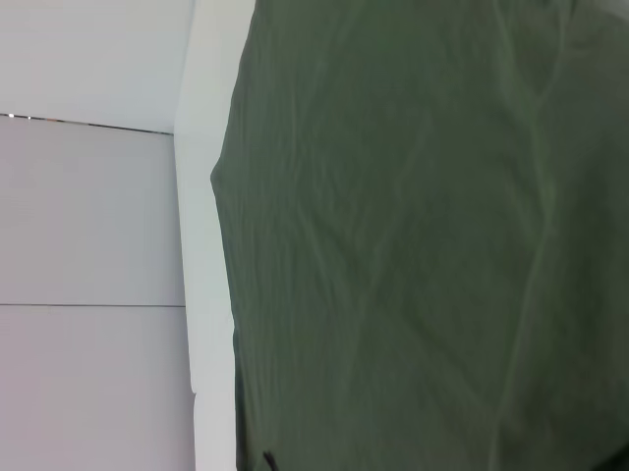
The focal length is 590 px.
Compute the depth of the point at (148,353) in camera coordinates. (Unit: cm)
about 95.6 cm
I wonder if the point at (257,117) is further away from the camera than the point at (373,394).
yes
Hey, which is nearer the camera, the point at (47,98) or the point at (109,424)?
the point at (109,424)
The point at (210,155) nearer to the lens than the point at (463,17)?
no
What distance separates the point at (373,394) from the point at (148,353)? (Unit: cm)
about 70.6 cm
